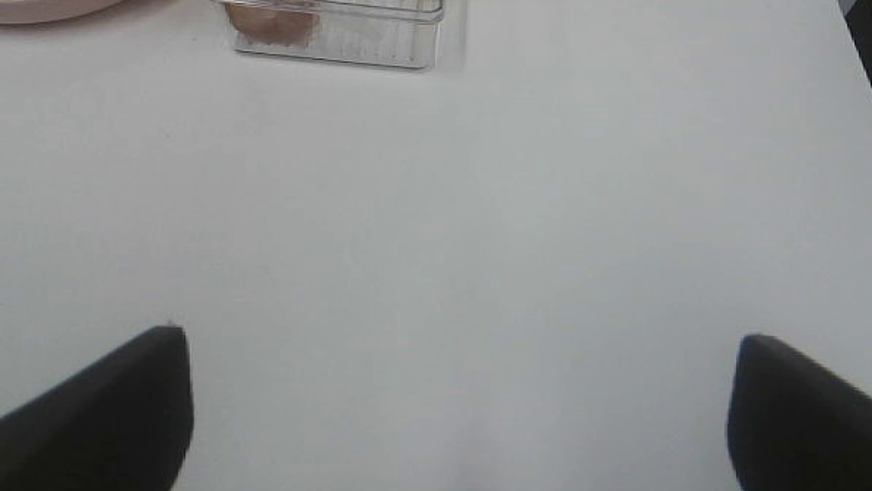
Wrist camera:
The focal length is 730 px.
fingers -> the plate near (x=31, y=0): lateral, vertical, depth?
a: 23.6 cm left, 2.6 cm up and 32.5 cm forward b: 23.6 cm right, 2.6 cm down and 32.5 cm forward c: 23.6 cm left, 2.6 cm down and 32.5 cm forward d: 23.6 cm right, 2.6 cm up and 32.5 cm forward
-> a
